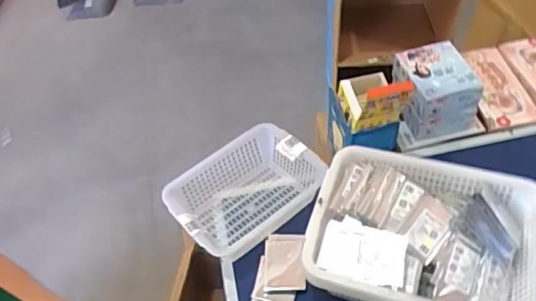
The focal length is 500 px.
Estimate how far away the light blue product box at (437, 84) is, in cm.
103.4
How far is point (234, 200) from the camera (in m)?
0.896
